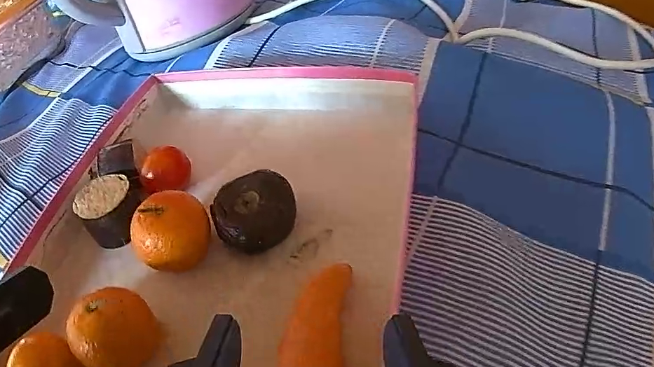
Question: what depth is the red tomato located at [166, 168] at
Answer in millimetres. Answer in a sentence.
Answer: Measured from the camera, the red tomato located at [166, 168] is 228 millimetres away.

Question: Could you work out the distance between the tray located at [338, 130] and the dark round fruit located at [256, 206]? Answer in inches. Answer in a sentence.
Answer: The tray located at [338, 130] and the dark round fruit located at [256, 206] are 3.4 inches apart.

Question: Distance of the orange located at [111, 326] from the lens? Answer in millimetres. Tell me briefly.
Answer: The depth of the orange located at [111, 326] is 156 millimetres.

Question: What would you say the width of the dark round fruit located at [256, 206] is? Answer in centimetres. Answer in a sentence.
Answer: Edge to edge, the dark round fruit located at [256, 206] spans 4.0 centimetres.

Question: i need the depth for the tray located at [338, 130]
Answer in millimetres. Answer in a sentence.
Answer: Along the camera's viewing axis, the tray located at [338, 130] is 256 millimetres out.

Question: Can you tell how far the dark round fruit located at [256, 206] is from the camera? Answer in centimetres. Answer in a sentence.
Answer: From the viewpoint of this photo, the dark round fruit located at [256, 206] is 19.8 centimetres away.

